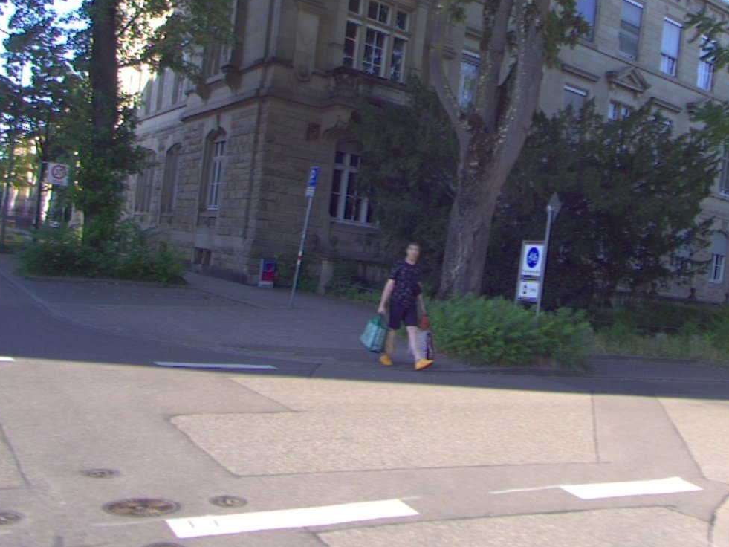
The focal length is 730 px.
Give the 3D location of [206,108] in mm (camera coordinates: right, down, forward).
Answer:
(-5852, -5937, 28346)

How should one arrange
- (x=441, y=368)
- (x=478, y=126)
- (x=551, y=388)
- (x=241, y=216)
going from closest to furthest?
(x=551, y=388), (x=441, y=368), (x=478, y=126), (x=241, y=216)

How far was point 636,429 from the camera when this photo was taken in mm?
8246

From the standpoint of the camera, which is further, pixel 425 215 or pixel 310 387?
pixel 425 215

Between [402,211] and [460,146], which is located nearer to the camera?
[460,146]

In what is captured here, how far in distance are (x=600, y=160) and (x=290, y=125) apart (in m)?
10.6

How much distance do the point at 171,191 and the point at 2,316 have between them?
76.9ft

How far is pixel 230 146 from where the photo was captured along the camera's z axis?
26218mm

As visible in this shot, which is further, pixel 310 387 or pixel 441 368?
pixel 441 368

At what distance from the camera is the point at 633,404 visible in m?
10.1

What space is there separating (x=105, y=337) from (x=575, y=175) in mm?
14492

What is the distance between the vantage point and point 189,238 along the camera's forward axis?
1152 inches

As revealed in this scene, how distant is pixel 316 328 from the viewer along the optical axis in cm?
1442

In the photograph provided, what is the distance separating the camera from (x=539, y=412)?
8522 millimetres

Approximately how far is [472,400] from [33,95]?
86.2ft

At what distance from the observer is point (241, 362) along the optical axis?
10.00 metres

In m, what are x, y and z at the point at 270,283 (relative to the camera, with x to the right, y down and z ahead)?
(-2.93, 0.32, 23.87)

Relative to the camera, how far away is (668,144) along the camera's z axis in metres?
17.1

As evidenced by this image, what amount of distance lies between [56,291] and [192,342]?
23.3 feet

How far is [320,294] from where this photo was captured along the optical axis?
2336cm

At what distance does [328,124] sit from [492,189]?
36.8 ft

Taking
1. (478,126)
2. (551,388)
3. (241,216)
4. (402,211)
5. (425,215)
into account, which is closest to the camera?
(551,388)

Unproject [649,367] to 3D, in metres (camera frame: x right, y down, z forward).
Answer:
(6.42, 2.03, 15.92)
